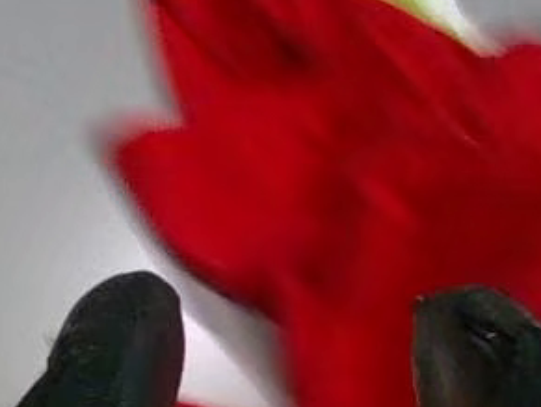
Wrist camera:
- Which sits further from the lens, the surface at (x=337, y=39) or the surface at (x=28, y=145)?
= surface at (x=337, y=39)
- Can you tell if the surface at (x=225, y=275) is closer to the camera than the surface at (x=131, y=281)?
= Nope
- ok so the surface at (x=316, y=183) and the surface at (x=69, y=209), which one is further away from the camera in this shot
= surface at (x=316, y=183)
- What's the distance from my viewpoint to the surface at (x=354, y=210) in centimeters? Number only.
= 28.1
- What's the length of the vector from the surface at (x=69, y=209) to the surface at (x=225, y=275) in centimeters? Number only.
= 5.4
